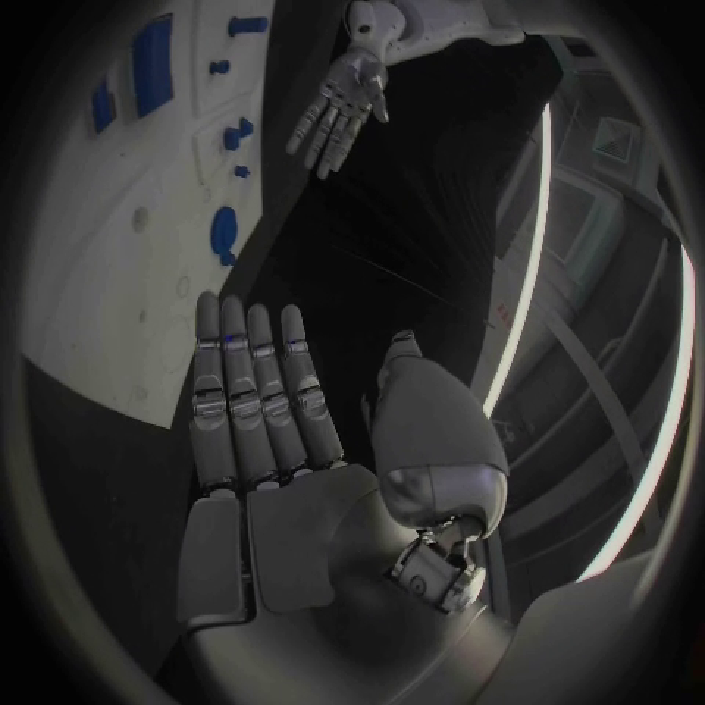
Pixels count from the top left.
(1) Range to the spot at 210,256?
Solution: 9.5 in
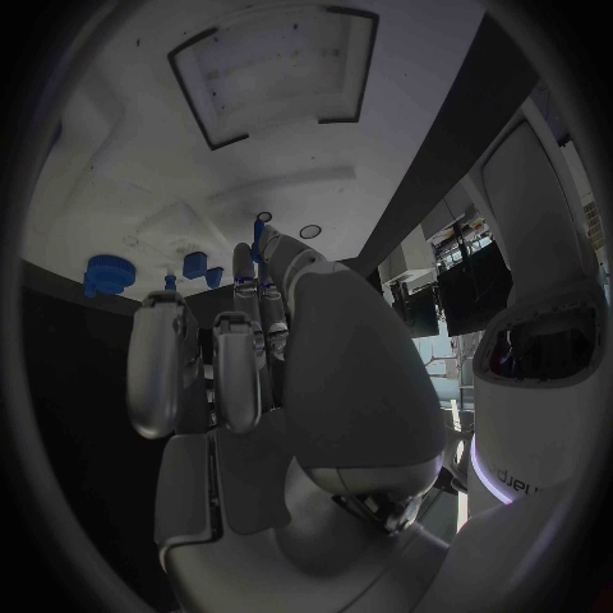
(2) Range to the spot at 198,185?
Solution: 3.5 in
